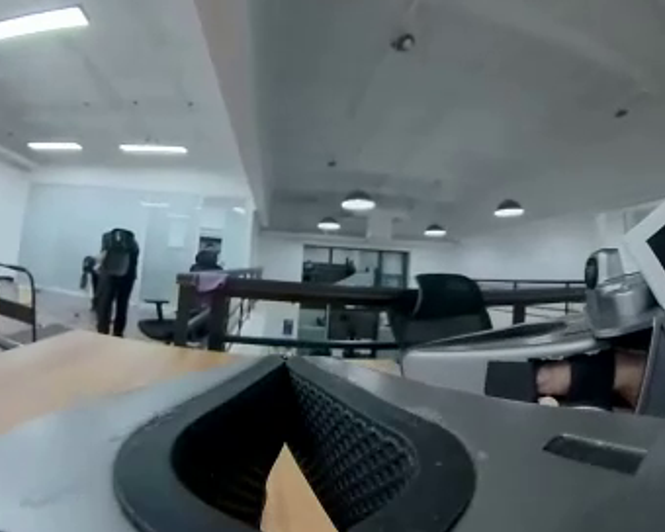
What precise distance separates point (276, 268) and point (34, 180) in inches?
231.23

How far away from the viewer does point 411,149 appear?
5255 millimetres

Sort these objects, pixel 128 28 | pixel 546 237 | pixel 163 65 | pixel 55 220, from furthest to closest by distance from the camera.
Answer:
pixel 546 237 > pixel 55 220 > pixel 163 65 > pixel 128 28

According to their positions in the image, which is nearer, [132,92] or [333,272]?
[132,92]

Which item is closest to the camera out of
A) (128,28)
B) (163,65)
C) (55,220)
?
(128,28)

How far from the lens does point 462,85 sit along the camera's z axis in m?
3.41

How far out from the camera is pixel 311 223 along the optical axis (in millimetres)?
6849

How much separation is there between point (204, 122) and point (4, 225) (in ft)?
15.39

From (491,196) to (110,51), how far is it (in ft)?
27.21

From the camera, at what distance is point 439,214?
7532 millimetres

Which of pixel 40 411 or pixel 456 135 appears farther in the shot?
pixel 456 135

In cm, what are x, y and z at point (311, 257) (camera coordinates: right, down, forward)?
(-46.9, -19.9, 690.4)

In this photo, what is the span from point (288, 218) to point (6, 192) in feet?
20.38

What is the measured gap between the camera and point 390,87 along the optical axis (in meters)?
3.51

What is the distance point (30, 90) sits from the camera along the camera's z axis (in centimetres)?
277.9

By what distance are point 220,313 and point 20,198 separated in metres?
6.72

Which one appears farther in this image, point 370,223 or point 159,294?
point 370,223

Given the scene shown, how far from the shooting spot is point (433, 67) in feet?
10.23

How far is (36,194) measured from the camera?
408.3cm

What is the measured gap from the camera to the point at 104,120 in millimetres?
4190

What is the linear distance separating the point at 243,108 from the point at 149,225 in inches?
167.77

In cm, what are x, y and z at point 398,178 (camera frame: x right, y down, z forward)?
(154.4, -195.6, 661.9)

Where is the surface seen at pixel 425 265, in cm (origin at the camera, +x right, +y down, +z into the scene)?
(229.1, 0.6, 736.6)
